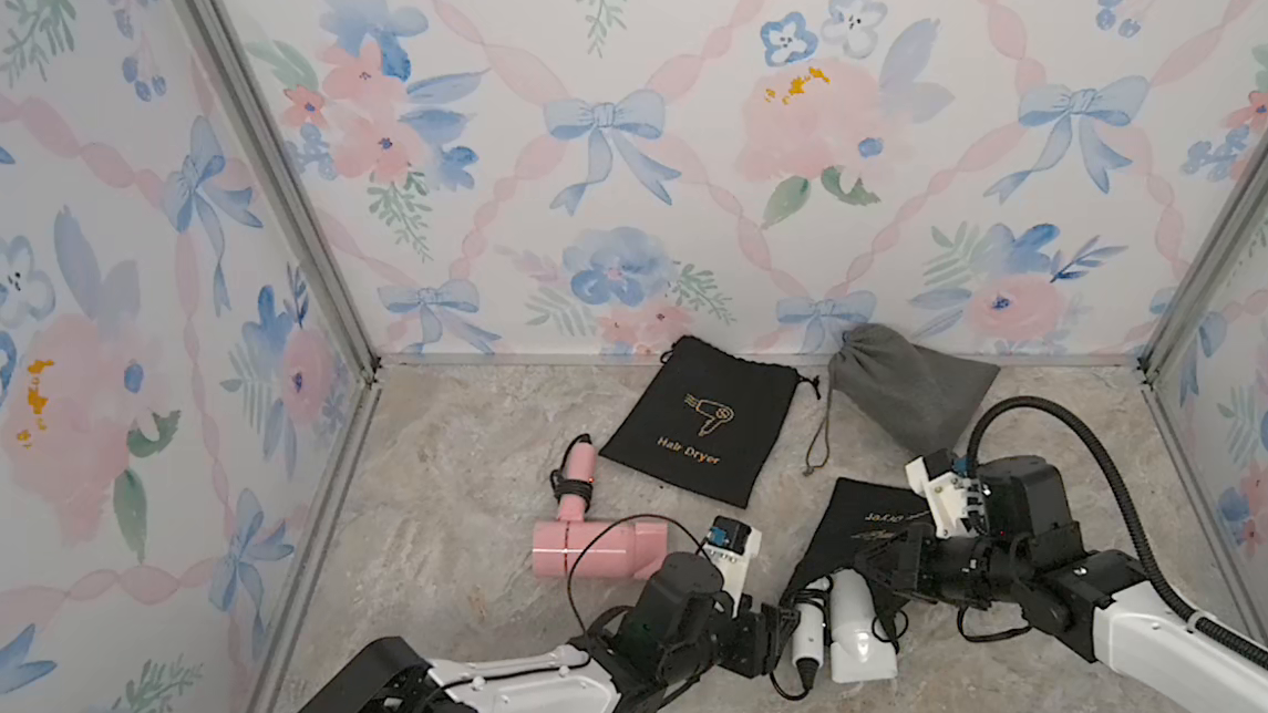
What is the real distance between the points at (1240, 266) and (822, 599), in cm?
71.6
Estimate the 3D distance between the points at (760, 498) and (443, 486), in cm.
41.6
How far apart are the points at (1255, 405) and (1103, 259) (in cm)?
26.9
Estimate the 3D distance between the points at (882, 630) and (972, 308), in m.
0.543
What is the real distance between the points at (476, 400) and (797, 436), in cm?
45.8
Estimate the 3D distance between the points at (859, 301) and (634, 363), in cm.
34.4
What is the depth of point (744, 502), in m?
1.059
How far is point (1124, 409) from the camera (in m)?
1.176
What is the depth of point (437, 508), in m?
1.064
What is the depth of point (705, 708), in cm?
90.4
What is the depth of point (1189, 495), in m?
1.097
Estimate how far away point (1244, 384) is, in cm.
107.4
